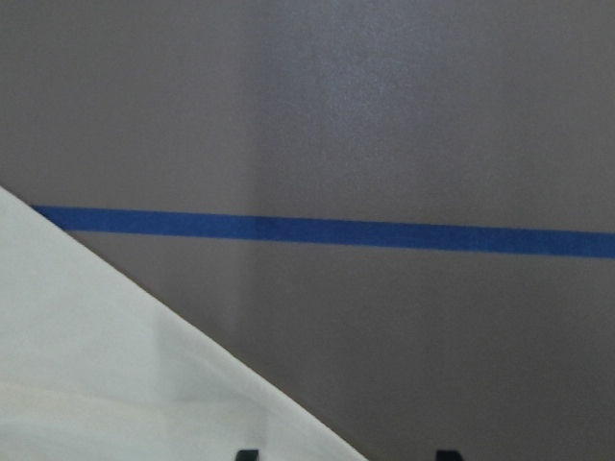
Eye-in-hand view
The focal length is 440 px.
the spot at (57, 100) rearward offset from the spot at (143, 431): 2.7cm
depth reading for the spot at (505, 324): 17.1cm
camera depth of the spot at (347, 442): 16.7cm
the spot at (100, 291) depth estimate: 18.2cm
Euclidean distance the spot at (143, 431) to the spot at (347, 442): 7.8cm
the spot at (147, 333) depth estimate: 17.8cm
